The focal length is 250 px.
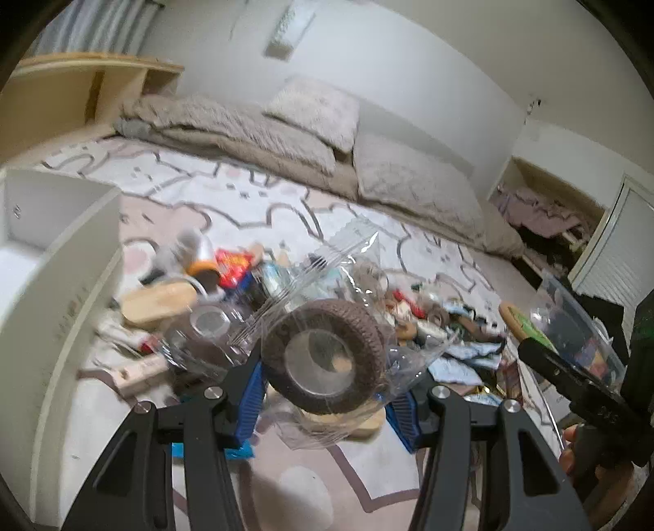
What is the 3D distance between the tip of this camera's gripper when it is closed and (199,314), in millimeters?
112

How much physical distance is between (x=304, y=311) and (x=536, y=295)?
681mm

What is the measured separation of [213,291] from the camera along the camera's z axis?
11.84 inches

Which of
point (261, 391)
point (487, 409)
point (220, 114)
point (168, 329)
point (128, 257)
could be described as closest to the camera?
point (487, 409)

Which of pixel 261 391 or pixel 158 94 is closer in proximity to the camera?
pixel 261 391

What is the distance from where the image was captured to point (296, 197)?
65.4cm

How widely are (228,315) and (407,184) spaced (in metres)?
0.899

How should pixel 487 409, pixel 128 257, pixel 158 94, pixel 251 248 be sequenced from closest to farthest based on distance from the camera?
pixel 487 409, pixel 128 257, pixel 251 248, pixel 158 94

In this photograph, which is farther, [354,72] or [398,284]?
[354,72]

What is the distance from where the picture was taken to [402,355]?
9.1 centimetres

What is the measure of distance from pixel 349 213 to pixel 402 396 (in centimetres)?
66.4

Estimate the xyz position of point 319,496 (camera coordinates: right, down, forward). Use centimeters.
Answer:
(-0.4, 18.2, 15.4)

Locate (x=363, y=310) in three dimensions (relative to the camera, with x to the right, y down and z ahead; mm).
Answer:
(15, 12, 97)

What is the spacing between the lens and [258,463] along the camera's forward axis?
0.164m

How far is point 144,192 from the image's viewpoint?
0.412 metres

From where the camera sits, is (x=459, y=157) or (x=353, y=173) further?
(x=459, y=157)

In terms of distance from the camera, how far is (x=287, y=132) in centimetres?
78.3

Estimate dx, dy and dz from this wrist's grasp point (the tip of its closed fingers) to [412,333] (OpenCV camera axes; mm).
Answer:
(109, 30, 160)

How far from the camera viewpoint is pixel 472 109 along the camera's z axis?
1.004 metres

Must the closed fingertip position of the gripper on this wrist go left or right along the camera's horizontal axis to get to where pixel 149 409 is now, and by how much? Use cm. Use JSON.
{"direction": "left", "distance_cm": 5.9}

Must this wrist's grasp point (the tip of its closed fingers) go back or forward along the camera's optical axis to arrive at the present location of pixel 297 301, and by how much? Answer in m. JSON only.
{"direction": "back", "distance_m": 0.029}

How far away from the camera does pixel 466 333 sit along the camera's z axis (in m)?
0.410

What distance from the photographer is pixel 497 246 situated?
103.8 centimetres

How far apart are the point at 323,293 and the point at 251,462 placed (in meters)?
0.169

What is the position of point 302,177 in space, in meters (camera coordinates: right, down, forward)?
(-0.071, -0.340, 0.777)

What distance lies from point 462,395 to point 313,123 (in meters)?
0.961

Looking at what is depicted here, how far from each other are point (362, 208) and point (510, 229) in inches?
38.18
